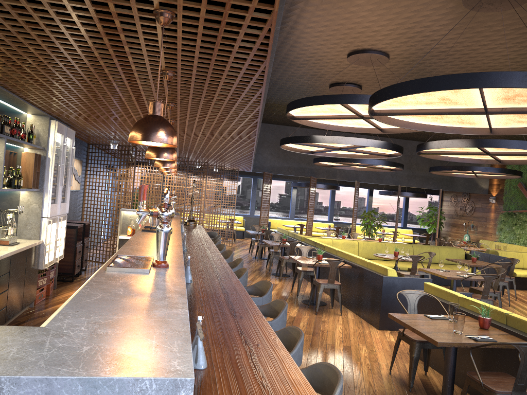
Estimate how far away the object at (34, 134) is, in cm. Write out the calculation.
Edges: (34, 125), (34, 144)
True size ≈ 25.6 cm
Apparent size = 144 - 125 = 19 px
Focal length ≈ 460 px
Distance = focal length × true size / apparent size = 460 × 25.6 / 19 = 619.8 cm
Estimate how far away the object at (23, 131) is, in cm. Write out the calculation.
Edges: (23, 121), (23, 141)
True size ≈ 24.0 cm
Apparent size = 141 - 121 = 20 px
Distance = focal length × true size / apparent size = 460 × 24.0 / 20 = 552.0 cm
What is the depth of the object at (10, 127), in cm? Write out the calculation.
Edges: (9, 117), (10, 135)
True size ≈ 21.9 cm
Apparent size = √((10 - 9)² + (135 - 117)²) = 18 px
Distance = focal length × true size / apparent size = 460 × 21.9 / 18 = 559.7 cm
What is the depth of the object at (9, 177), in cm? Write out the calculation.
Edges: (9, 167), (9, 188)
True size ≈ 26.0 cm
Apparent size = 188 - 167 = 21 px
Distance = focal length × true size / apparent size = 460 × 26.0 / 21 = 569.5 cm
